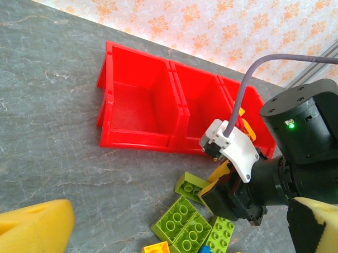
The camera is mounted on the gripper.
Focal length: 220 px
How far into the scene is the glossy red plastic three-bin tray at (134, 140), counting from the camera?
12.9 in
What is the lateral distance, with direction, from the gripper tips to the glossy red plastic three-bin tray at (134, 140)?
Left 2.6 in
